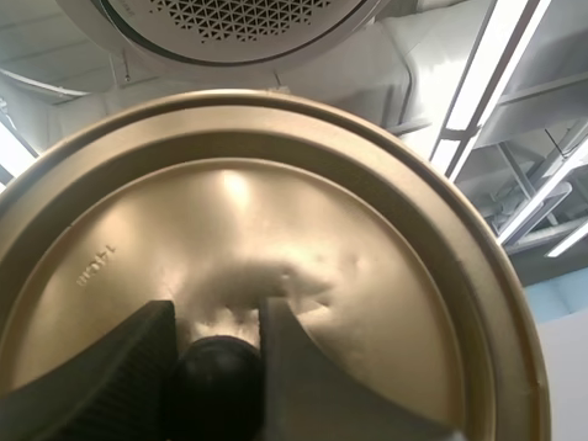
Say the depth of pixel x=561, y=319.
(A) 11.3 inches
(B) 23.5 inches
(B)
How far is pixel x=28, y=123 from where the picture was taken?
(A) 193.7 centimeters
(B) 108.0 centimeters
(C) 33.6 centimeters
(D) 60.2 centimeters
(A)
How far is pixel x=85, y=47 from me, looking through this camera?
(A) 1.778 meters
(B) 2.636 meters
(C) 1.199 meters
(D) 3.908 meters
(B)
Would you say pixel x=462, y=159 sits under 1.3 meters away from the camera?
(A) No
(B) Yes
(A)
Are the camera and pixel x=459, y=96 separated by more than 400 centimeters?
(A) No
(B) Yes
(A)
